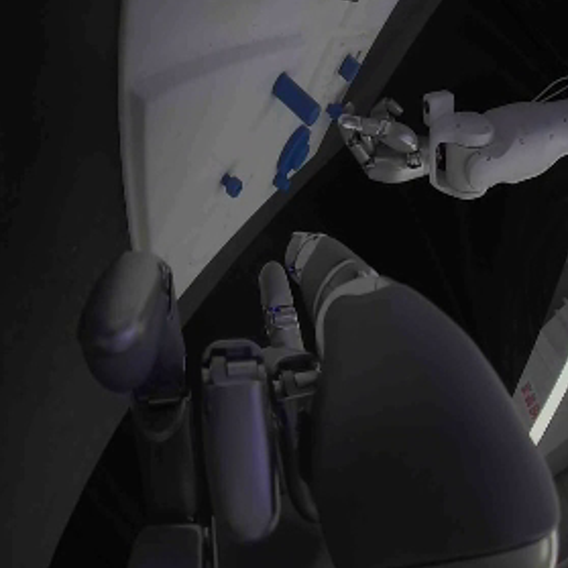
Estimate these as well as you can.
Tell me which of the point at [522, 224] and the point at [220, 125] is more distant from the lens.
Answer: the point at [522, 224]
Where along the depth axis is the point at [546, 192], counting from the camera? (in centimetres) No need to be exact.
Answer: approx. 81 cm
Quick one: depth of the point at [210, 186]? (in centimetres) No need to be exact.
Answer: approx. 20 cm
Relative to the camera, is the point at [514, 237] nearer than the point at [562, 450]?
Answer: yep
How far off is the point at [281, 23] from whoever took this picture? (in centimetres) No need to be exact.
Answer: approx. 16 cm
Measure the point at [562, 450] to the point at [281, 23], straight line. (in centimetres) No need to be exact.
Answer: approx. 409 cm
